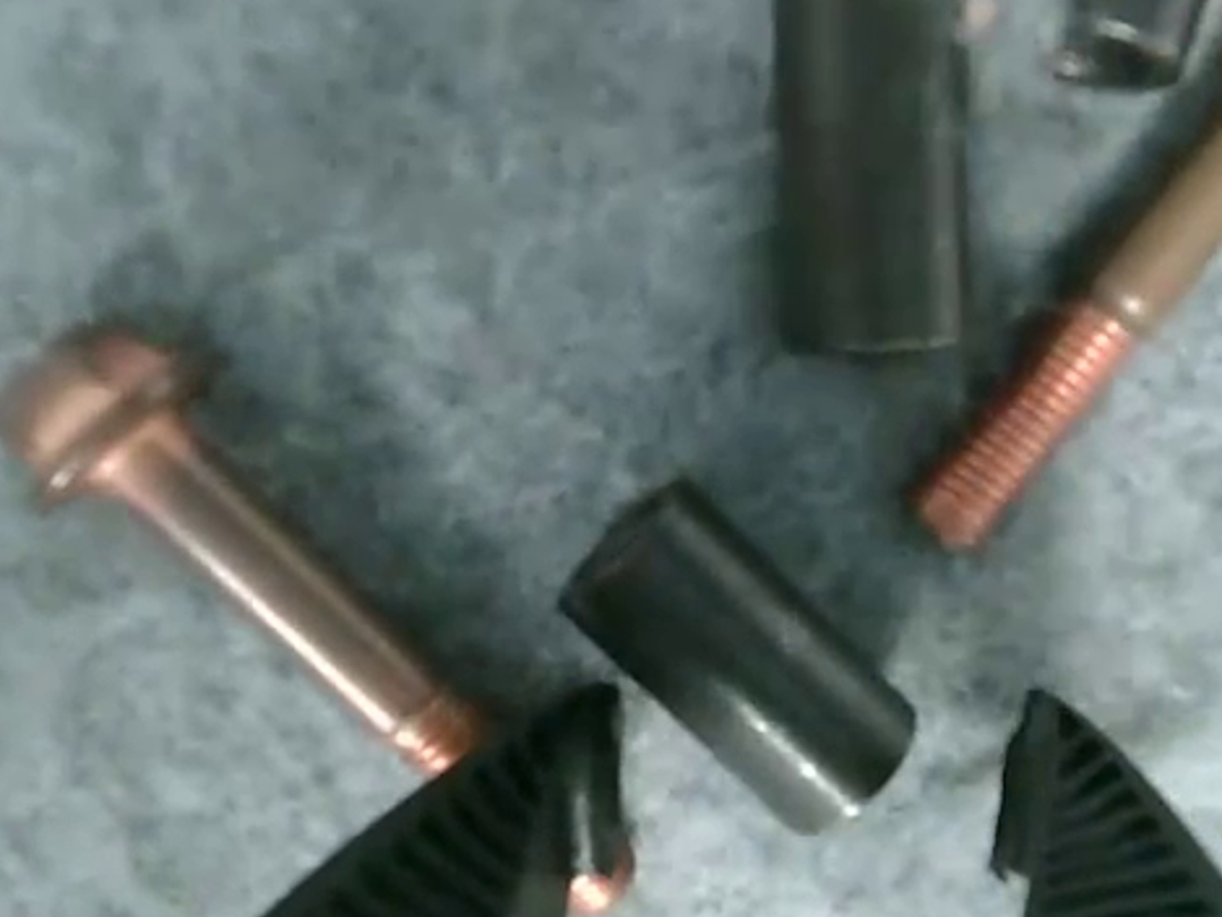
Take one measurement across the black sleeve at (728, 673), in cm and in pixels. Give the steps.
True span ≈ 1.6 cm
Edge pixels: (680, 722), (803, 599)
Span in pixels = √((803 - 680)² + (722 - 599)²) = 174 px
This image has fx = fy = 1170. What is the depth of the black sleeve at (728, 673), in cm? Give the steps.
Distance = focal length · true span / span in pixels = 1170 · 1.6 / 174 = 10.8 cm
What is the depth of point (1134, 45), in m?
0.10
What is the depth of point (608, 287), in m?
0.12
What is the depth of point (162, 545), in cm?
11.0
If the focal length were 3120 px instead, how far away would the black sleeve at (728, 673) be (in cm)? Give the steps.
Distance = focal length · true span / span in pixels = 3120 · 1.6 / 174 = 28.7 cm
